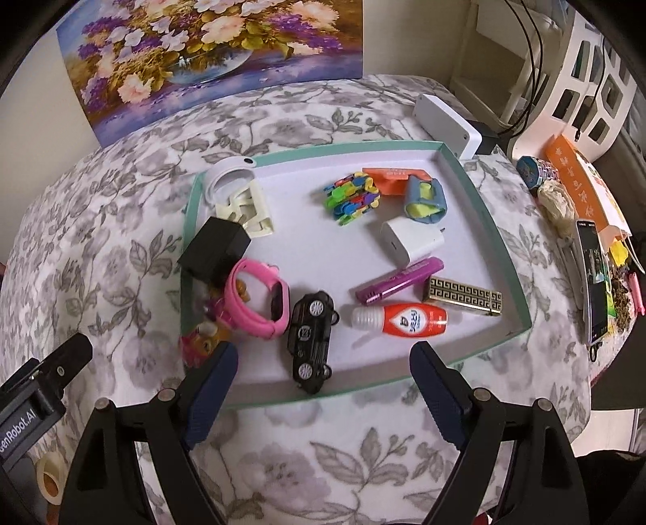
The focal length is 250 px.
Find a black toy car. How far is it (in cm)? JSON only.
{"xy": [312, 341], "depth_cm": 16.3}
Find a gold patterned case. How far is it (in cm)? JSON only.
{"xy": [464, 299], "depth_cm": 18.6}
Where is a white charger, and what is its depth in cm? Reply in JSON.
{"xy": [410, 240], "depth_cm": 19.3}
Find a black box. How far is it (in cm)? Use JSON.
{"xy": [214, 246], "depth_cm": 17.8}
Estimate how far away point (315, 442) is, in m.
0.164
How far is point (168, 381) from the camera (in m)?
0.182
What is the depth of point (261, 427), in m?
0.169
